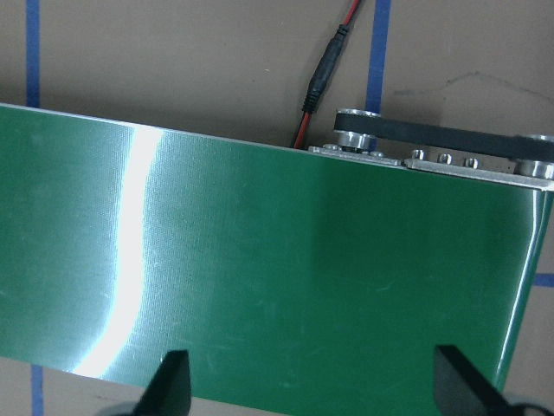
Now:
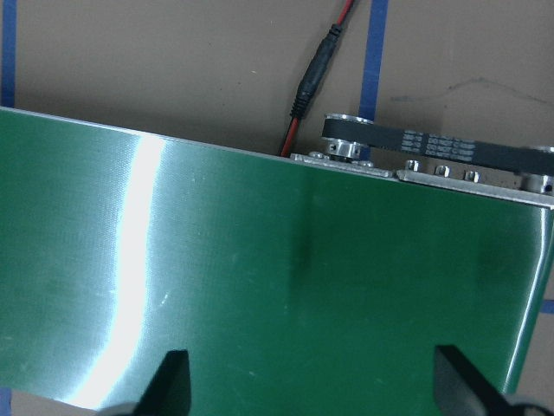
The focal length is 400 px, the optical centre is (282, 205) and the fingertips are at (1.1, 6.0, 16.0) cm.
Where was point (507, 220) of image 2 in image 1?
[503, 201]
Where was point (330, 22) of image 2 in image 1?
[337, 22]
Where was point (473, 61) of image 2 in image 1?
[469, 57]
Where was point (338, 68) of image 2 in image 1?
[346, 64]
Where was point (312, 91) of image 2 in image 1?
[322, 87]
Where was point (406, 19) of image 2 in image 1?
[407, 19]
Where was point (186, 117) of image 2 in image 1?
[203, 113]
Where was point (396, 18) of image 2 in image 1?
[398, 18]
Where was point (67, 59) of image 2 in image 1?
[88, 62]
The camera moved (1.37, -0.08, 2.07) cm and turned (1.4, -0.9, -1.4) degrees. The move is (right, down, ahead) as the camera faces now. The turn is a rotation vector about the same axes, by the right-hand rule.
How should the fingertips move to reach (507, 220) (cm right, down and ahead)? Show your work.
In image 1: (503, 201)
Lens distortion: small
With the camera's turn undone = (503, 201) rotated by (-1.4, 0.9, 1.4) degrees = (511, 216)
Disparity in x = 511 - 507 = 4 px, too small to triangulate
Depth ≈ 18.4 cm
Right of the camera = (x - centre x) · depth / focal length = (507 - 282) · 18.4 / 400 = 10.3 cm
Down from the camera = (y - centre y) · depth / focal length = (220 - 205) · 18.4 / 400 = 0.7 cm
From the fingertips = (right, down, depth) - fingertips = (10.3, 0.7, 18.4) - (1.1, 6.0, 16.0) = (9.2, -5.3, 2.4) cm
Is that point where the fingertips would close? no
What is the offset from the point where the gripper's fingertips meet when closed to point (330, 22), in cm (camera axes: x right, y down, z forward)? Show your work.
In image 1: (337, 22)
Lens distortion: small
With the camera's turn undone = (337, 22) rotated by (-1.4, 0.9, 1.4) degrees = (347, 35)
Disparity in x = 347 - 330 = 17 px
Pixels from centre = 347 - 282 = 65 px
Depth = (focal length · move right - pixels from centre · move ahead) / disparity = (400 · 1.37 - 65 · 2.07) / 17 = (548 - 134.55) / 17 = 413.45 / 17 = 24.3 cm
Right of the camera = (x - centre x) · depth / focal length = (330 - 282) · 24.3 / 400 = 2.9 cm
Down from the camera = (y - centre y) · depth / focal length = (22 - 205) · 24.3 / 400 = -11.1 cm
From the fingertips = (right, down, depth) - fingertips = (2.9, -11.1, 24.3) - (1.1, 6.0, 16.0) = (1.8, -17.1, 8.3) cm
Is that point where the fingertips would close? no
